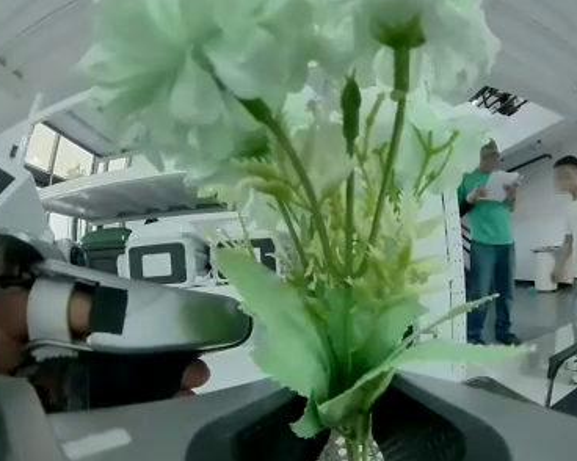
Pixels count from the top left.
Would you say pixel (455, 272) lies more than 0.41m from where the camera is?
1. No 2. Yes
2
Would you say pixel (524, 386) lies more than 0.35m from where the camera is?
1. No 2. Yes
2
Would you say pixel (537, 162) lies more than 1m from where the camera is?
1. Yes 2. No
1
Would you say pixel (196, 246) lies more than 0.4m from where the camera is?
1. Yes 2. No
1
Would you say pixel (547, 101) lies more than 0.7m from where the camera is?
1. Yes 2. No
1
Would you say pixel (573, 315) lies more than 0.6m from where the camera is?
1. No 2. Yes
2
